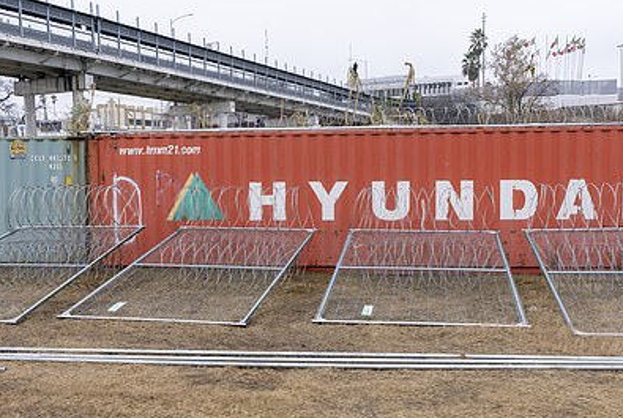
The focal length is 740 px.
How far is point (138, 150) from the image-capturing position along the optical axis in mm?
13236

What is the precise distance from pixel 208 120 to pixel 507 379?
54.0 feet

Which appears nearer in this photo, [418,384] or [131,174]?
[418,384]

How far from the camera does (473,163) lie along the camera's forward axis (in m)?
12.3

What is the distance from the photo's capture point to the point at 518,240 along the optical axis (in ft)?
40.0

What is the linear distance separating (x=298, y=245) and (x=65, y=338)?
470cm

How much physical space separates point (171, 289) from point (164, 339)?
10.3 feet

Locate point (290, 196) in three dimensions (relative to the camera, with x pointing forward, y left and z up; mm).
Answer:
(12769, 354, 216)

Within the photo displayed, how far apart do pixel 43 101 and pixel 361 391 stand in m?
39.5

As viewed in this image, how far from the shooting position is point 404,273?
12.3 m

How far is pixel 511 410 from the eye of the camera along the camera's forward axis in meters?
5.68

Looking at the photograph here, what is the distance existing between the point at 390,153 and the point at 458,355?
5656 millimetres

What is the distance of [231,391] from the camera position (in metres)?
6.31

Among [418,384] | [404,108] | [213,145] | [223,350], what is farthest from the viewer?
[404,108]

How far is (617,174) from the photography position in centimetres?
1204

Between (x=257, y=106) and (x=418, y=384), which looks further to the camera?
(x=257, y=106)

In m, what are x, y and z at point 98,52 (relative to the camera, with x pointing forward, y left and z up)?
(36.43, 10.43, 7.64)

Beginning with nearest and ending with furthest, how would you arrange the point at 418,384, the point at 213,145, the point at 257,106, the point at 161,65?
the point at 418,384 → the point at 213,145 → the point at 161,65 → the point at 257,106

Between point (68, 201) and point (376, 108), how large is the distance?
26.1 ft

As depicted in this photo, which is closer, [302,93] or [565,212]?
[565,212]

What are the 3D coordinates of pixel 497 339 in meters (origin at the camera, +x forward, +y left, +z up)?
(8.13, -2.06, -1.45)

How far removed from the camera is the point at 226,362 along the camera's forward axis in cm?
724

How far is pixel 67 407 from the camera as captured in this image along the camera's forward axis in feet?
19.4
